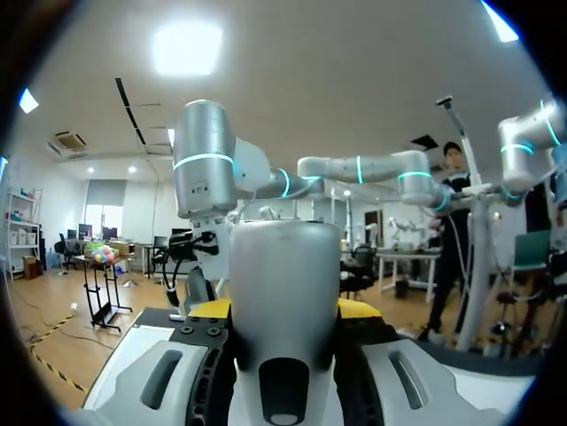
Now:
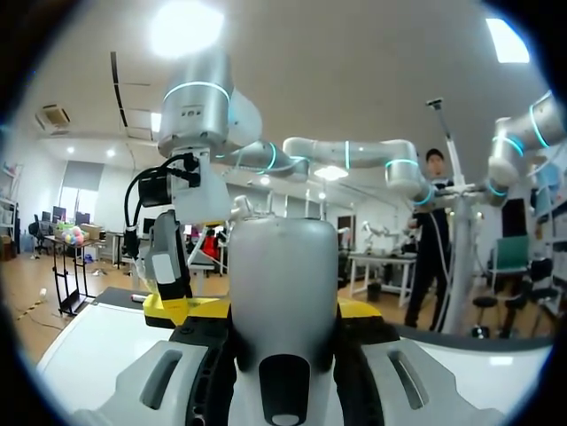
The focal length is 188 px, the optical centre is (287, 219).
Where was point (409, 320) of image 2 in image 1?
[433, 317]
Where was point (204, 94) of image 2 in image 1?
[207, 168]
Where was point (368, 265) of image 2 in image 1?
[395, 261]
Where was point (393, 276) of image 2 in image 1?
[421, 271]
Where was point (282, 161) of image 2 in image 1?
[296, 186]
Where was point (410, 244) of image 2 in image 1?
[436, 238]
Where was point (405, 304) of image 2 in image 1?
[431, 300]
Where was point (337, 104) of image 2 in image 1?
[351, 103]
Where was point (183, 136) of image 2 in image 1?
[197, 211]
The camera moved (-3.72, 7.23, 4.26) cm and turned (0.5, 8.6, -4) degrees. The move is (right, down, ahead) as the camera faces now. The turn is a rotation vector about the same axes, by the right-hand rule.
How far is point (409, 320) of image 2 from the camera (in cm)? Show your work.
In image 1: (433, 317)
Lens distortion: too large to triangulate
Estimated depth ≈ 136.3 cm
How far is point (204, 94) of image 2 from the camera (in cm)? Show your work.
In image 1: (207, 168)
Lens distortion: too large to triangulate
Estimated depth ≈ 17.6 cm
